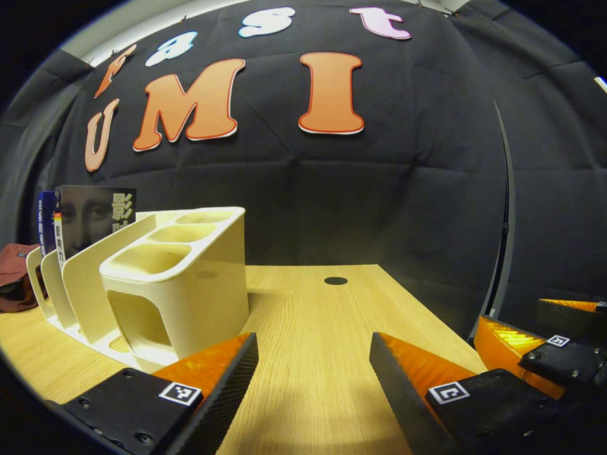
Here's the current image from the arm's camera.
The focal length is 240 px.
- Checking: how far is the surface at 193,116 from my camera right now in cm? Reply in plain English.
- 46.3 cm from the camera.
- If I'm looking through this camera, how far away is the surface at 320,169 in cm? Reply in plain English.
- Roughly 49.4 cm.
- Looking at this photo, what's the depth of the surface at 445,120 in cm? Reply in plain English.
- It's 37.9 cm away.
- Estimate the camera's range to the surface at 413,391. Give it in cm. Reply in plain English.
- Close to 6.1 cm.
- I'd like to know the distance between the surface at 445,120 and the surface at 193,116. Give it in cm. Reply in plain English.
- Estimated: 58.7 cm.
- What is the distance between the camera and the surface at 424,254 in cm? Reply in plain English.
- Roughly 49.2 cm.
